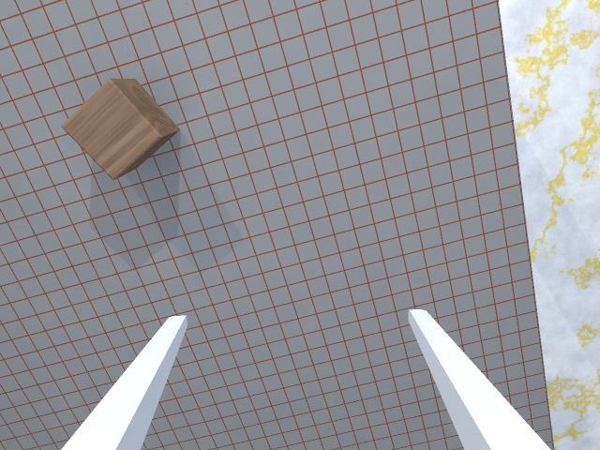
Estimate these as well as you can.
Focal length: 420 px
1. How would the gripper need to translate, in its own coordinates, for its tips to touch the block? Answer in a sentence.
That's 3.8 inches to the left, 2.5 inches up and 3.7 inches forward.
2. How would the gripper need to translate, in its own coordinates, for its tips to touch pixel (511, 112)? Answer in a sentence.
That's 5.4 inches to the right, 2.7 inches up and 5.1 inches forward.
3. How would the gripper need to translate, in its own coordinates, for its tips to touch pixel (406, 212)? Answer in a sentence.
That's 3.0 inches to the right, 0.1 inches up and 5.1 inches forward.
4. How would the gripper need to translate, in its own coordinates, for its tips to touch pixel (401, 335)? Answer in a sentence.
That's 3.1 inches to the right, 3.7 inches down and 5.1 inches forward.
